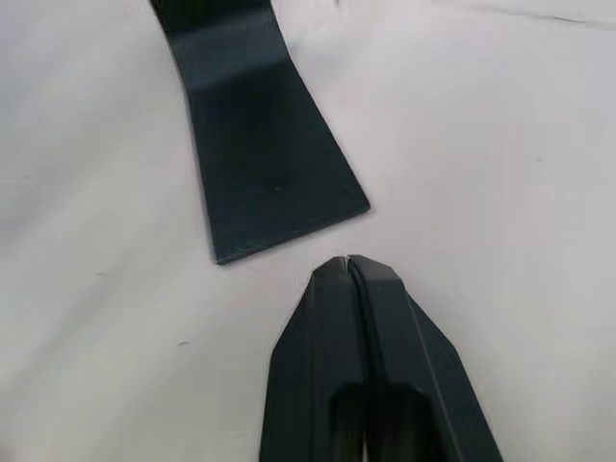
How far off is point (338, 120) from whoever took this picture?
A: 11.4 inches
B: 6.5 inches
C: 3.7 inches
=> B: 6.5 inches
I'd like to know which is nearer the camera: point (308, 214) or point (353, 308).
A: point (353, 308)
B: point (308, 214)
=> A: point (353, 308)
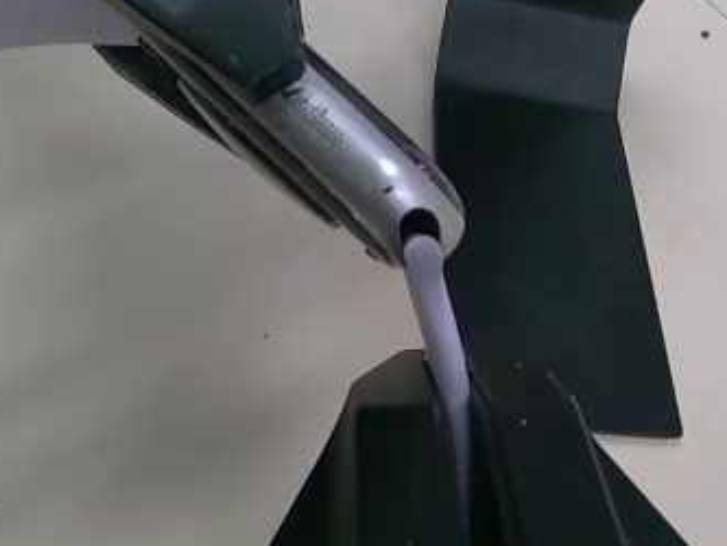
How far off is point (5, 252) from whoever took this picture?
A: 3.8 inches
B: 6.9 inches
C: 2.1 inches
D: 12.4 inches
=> B: 6.9 inches
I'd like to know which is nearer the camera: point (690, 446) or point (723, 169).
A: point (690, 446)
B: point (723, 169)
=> A: point (690, 446)
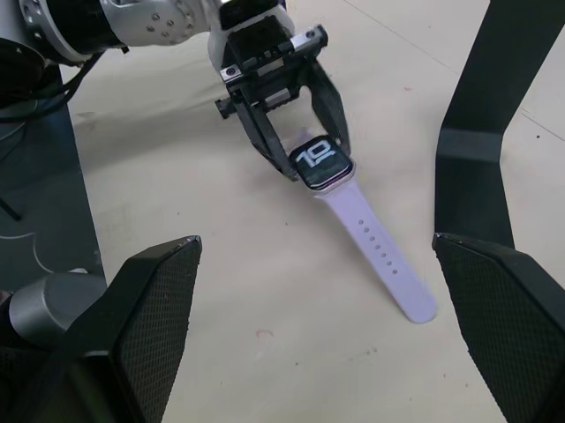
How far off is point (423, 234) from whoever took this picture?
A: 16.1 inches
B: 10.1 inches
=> B: 10.1 inches
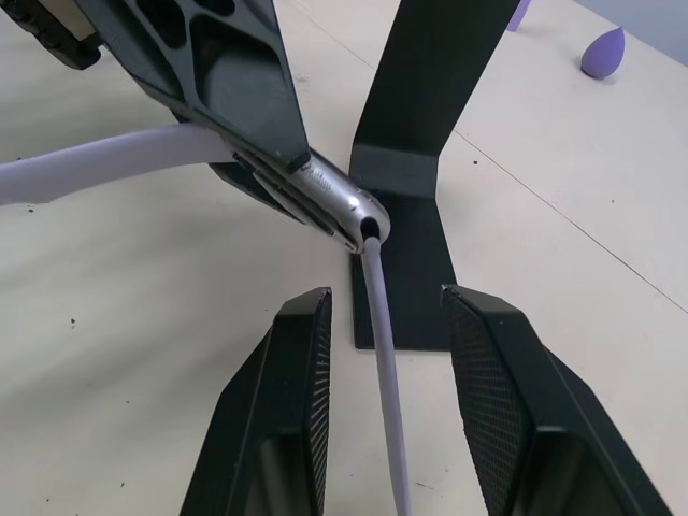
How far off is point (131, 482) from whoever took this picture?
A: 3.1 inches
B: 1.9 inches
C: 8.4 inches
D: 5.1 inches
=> D: 5.1 inches
